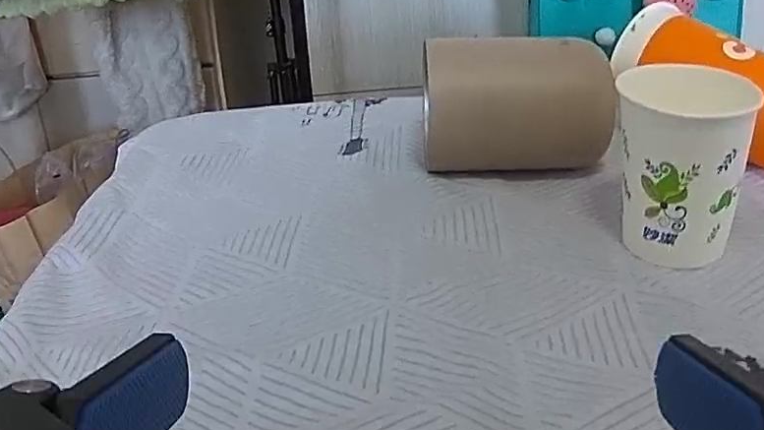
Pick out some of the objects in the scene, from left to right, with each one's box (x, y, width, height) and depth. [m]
1. brown cylinder: [424, 37, 193, 136]; 0.387 m
2. white paper cup: [616, 64, 148, 205]; 0.286 m

